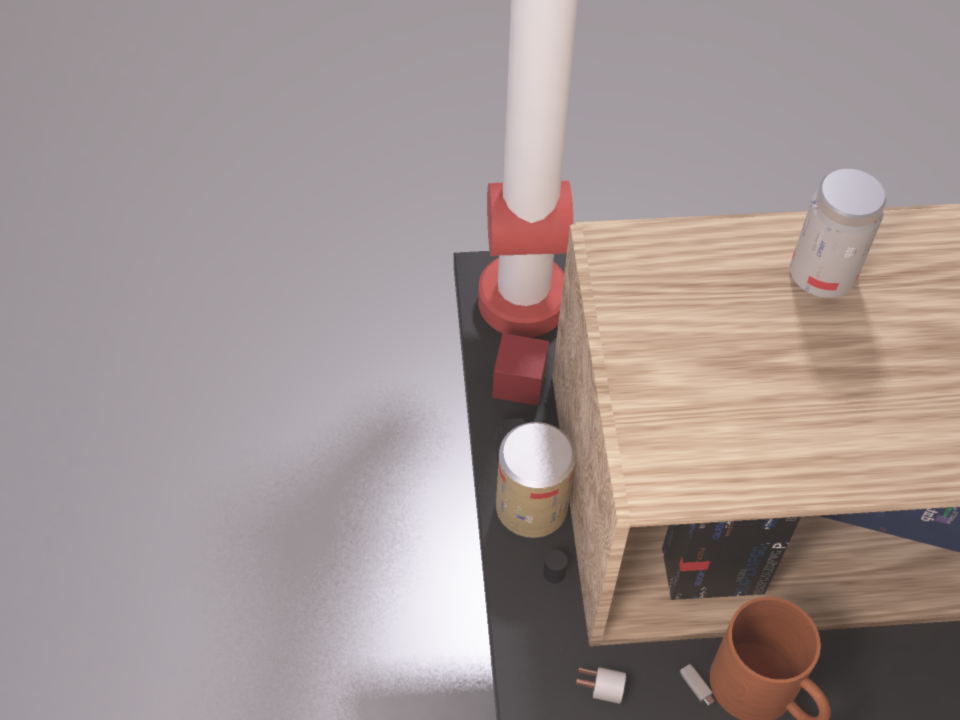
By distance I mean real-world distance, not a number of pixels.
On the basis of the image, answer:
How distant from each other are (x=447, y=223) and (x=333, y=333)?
1.033ft

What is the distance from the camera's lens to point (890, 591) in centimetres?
129.6

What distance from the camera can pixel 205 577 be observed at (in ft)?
6.45

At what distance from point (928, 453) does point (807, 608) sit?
0.820ft

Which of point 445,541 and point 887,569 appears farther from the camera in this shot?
point 445,541

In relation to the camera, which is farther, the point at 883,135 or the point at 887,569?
the point at 883,135

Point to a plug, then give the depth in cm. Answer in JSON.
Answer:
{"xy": [697, 684], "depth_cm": 123.9}

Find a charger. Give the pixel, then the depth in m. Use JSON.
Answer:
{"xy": [605, 684], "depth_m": 1.216}

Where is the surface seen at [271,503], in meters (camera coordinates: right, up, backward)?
(-0.325, -0.223, -2.040)

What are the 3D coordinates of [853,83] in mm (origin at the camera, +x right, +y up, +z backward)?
(745, 552, -2614)

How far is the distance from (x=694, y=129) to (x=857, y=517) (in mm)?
1350

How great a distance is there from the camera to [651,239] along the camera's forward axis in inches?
48.59

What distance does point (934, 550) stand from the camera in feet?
4.34

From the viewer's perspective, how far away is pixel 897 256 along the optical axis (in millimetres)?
1229

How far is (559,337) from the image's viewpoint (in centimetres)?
136.8

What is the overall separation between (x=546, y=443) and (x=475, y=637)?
0.73 metres

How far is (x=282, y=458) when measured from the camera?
2.09 meters

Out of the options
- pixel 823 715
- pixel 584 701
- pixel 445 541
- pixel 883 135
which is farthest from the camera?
pixel 883 135

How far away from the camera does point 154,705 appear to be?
1.85 meters
